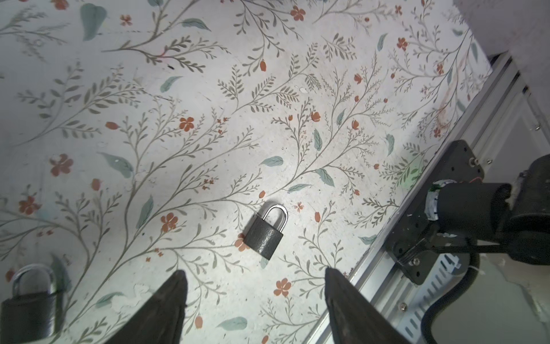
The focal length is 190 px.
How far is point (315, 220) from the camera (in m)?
0.22
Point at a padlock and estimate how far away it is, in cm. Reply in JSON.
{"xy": [262, 239], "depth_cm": 18.8}
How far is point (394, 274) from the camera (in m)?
0.24
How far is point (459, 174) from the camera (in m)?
0.27
